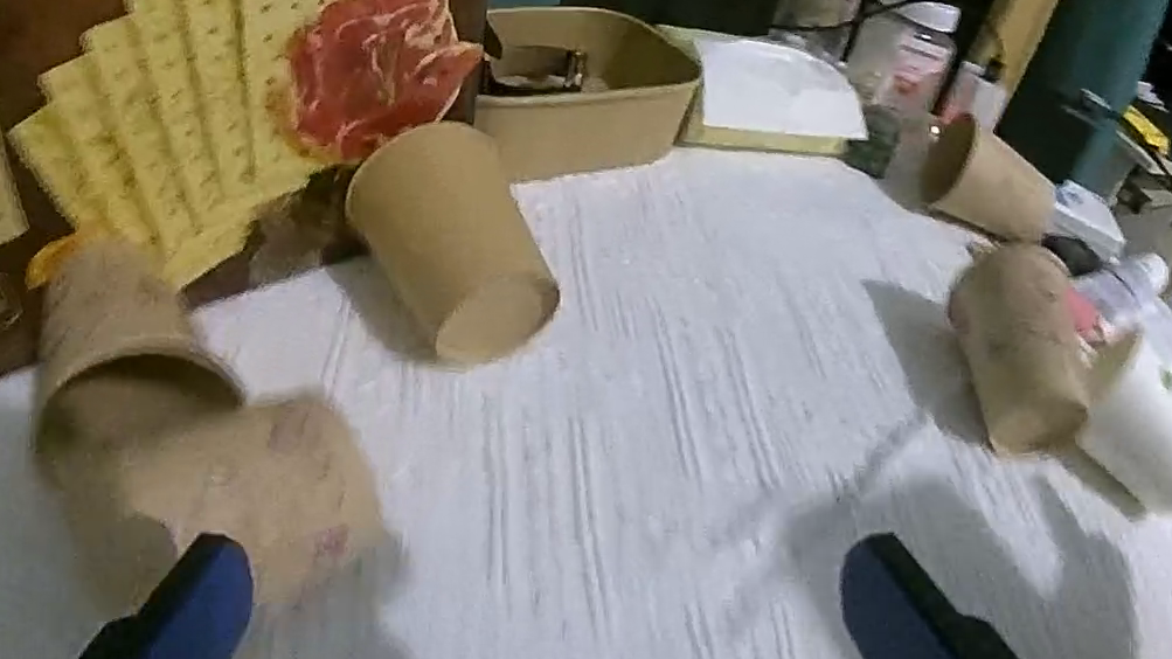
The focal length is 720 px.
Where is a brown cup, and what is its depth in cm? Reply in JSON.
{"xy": [431, 205], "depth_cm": 27.0}
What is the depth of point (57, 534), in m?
0.203
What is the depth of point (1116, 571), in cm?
25.3
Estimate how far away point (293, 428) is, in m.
0.191
